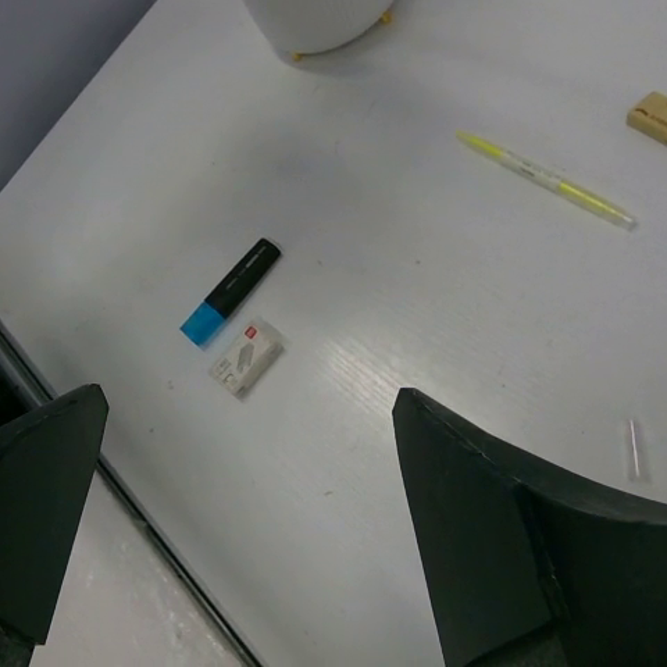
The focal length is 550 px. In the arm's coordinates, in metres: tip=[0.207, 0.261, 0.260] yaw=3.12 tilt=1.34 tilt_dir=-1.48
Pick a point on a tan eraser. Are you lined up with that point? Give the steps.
Tan eraser: at (659, 117)
Where the gripper would land, going straight down: (424, 505)
Offset right in the picture ≈ 0.185 m
Offset up in the picture ≈ 0.233 m
Picture right, in the arm's axes = (cos(yaw), sin(yaw)) = (cos(3.12), sin(3.12)) = (-1.000, 0.022)
Picture up, in the arm's axes = (-sin(yaw), cos(yaw)) = (-0.022, -1.000)
Move = offset right · picture right + offset up · picture up = 0.185 · (-1.000, 0.022) + 0.233 · (-0.022, -1.000) = (-0.190, -0.229) m
New position = tip + move = (0.207, 0.261) + (-0.190, -0.229) = (0.017, 0.032) m
Length of the move = √((-0.190)² + (-0.229)²) = 0.298 m
Lined up (within 0.02 m)? 0.298 ≥ 0.02, so no
